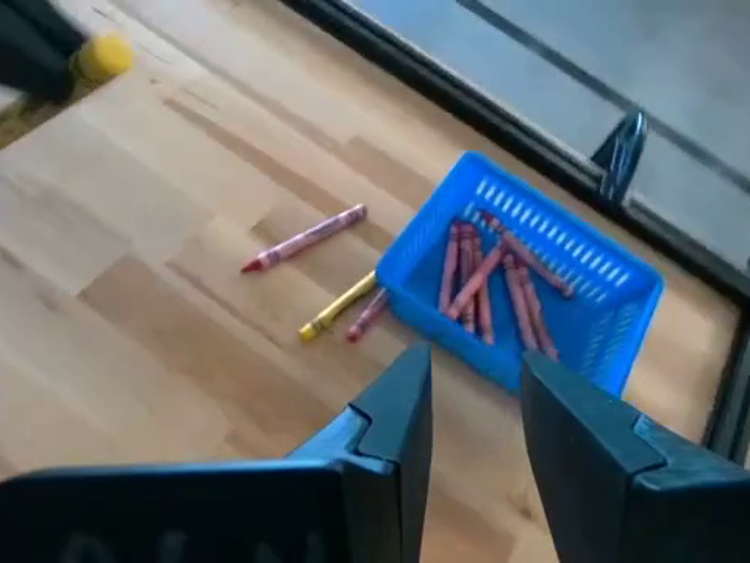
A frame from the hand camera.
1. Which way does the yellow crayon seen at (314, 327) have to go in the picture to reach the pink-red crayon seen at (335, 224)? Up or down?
up
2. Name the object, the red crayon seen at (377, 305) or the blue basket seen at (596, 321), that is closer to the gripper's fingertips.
the red crayon
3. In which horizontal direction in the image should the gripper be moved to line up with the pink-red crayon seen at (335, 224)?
left
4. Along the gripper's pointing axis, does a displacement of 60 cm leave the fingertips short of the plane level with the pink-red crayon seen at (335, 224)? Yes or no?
no
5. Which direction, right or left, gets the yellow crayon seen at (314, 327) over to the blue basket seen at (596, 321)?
right
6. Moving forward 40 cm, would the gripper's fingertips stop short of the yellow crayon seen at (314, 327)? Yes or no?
no
